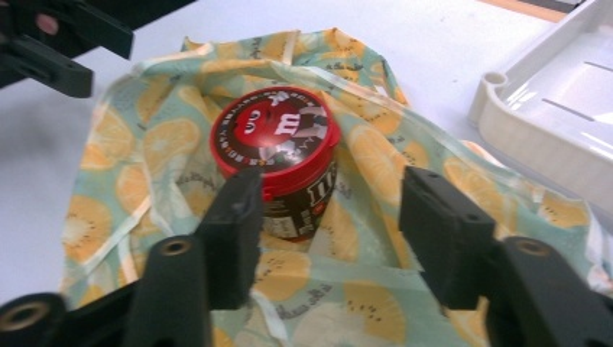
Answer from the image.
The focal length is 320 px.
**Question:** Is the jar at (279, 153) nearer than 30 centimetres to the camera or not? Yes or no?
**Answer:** yes

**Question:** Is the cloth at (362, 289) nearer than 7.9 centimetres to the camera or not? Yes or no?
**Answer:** no

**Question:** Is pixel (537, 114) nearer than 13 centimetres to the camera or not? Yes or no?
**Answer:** no

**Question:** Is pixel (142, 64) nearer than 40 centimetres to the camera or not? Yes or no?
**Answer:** yes

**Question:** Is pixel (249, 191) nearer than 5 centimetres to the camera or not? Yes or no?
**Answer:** no

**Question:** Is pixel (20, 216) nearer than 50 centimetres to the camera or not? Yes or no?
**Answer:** yes

